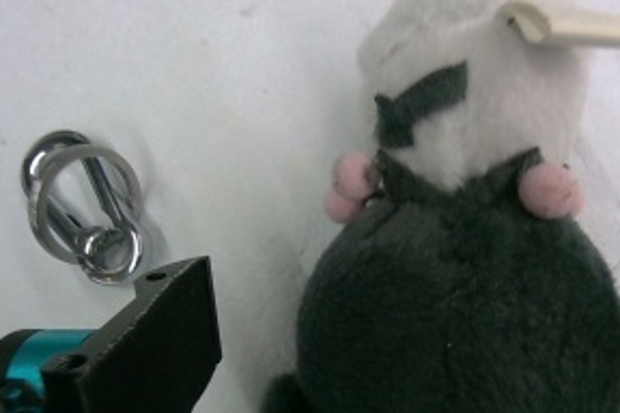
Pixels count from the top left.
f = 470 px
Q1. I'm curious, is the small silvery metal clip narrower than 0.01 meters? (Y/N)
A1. N

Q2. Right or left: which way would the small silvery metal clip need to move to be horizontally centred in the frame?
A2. right

